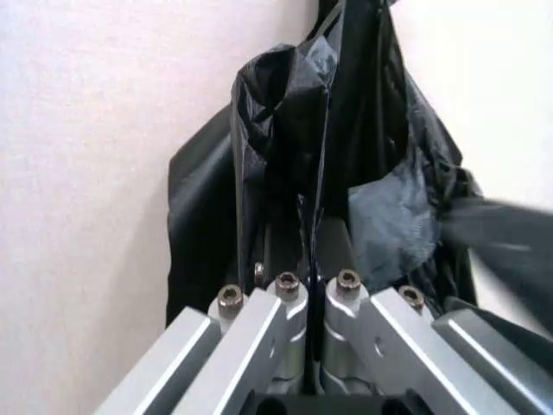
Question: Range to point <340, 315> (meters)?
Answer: 0.088 m

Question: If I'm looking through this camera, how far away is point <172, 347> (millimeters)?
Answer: 74 mm

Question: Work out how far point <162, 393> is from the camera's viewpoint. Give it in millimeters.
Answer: 65 mm

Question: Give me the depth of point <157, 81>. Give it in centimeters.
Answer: 18.3 cm

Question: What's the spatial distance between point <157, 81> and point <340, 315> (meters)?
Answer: 0.162 m

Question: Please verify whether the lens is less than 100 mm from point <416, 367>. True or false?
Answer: True

